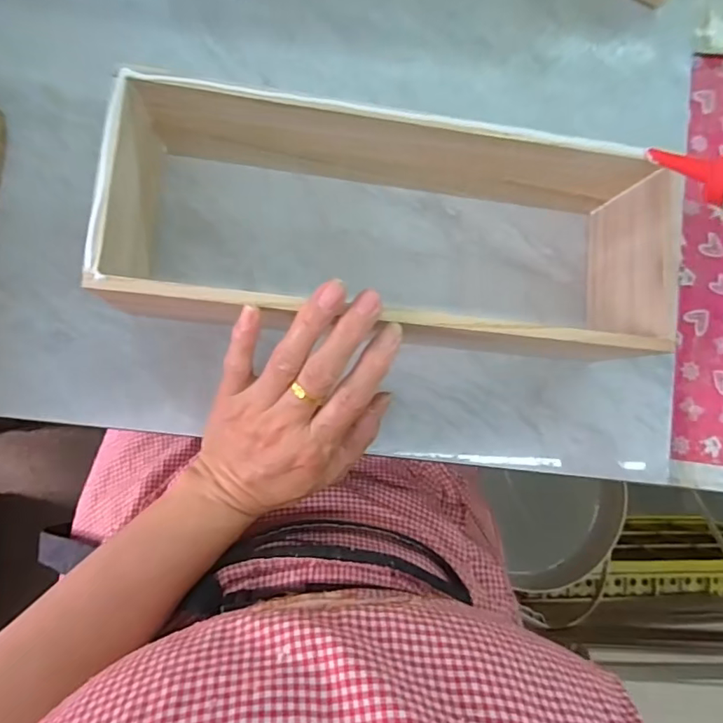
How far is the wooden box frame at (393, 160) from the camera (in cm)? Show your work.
Edges: (93, 186), (678, 274)
Physical size ≈ 38.3 cm
Size in pixels = sqrt((678 - 93)^2 + (274 - 186)^2) = 592 px
Focal length ≈ 520 px
Depth = focal length * physical size / size in pixels = 520 * 38.3 / 592 = 33.6 cm
